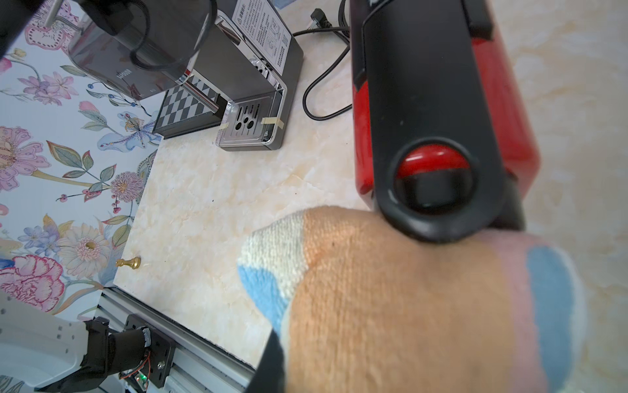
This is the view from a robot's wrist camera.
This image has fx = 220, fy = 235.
point x=149, y=348 depth from viewpoint (m):
0.436
point x=73, y=275 to point x=342, y=257 depth separation (m):
0.536
point x=63, y=44 to point x=227, y=172 depth separation (m):
0.109
point x=149, y=348 distance from point x=63, y=44 (m):
0.763
point x=469, y=21 or point x=217, y=149 farther away:
point x=217, y=149
point-to-point distance point x=227, y=172–point x=469, y=21 (m):
0.462
